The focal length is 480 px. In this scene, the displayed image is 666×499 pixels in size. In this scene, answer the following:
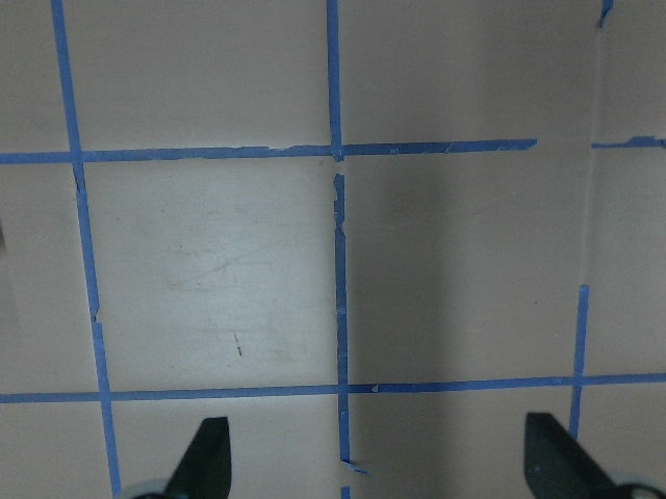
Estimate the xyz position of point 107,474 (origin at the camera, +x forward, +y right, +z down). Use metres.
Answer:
(0.506, -0.240, 0.235)

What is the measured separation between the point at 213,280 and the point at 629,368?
1.410ft

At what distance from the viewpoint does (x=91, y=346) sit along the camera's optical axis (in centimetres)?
47.8

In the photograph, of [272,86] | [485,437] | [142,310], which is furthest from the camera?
[485,437]

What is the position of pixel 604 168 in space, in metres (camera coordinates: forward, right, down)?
(0.455, 0.253, -0.078)

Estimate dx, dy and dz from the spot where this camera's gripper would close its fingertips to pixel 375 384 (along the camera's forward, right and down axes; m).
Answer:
(0.331, 0.028, 0.078)

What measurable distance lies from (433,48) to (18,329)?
0.477m

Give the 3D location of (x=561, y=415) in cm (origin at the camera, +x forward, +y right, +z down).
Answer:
(50.2, 23.5, 17.1)

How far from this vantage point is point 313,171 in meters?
0.450

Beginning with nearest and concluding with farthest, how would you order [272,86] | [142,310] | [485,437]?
[272,86] < [142,310] < [485,437]

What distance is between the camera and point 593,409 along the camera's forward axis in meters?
0.502

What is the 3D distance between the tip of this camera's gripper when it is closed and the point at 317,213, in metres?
0.313

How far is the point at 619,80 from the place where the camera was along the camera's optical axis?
0.439 m

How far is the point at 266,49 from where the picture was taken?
0.428 meters

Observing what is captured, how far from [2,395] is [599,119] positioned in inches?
25.28

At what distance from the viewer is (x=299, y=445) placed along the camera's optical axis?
50.3 cm

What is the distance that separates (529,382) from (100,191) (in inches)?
18.12

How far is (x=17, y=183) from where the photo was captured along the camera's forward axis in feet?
1.465

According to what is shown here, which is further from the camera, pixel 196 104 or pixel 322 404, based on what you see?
pixel 322 404

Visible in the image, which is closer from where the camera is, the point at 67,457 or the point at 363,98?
the point at 363,98

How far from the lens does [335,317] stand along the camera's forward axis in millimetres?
477

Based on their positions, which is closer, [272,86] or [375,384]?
[272,86]

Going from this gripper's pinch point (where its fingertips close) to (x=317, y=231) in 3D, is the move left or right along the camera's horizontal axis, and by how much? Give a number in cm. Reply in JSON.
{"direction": "left", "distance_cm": 3.0}

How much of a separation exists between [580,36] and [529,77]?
0.056m

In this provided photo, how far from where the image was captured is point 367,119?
0.441 metres

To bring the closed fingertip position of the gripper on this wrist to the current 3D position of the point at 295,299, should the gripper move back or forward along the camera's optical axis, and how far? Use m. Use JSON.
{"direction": "forward", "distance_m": 0.313}

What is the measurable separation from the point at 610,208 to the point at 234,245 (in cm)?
36.1
